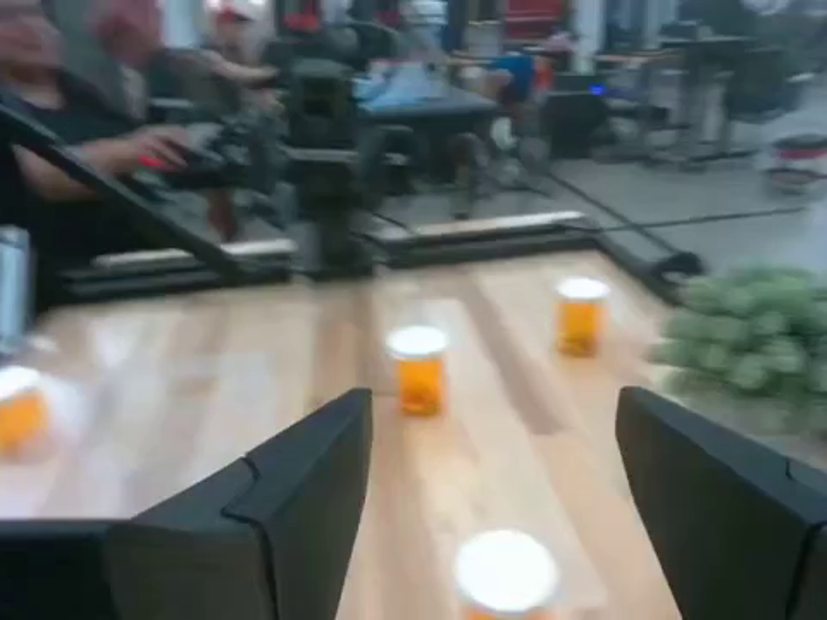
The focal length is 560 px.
Q: Moving a pointer leftward across the image, is the white cap @ (507,574) reached after the plant @ (783,345)?
A: yes
Q: Going to the plant @ (783,345) after the white cap @ (507,574), would the gripper head right or left?
A: right
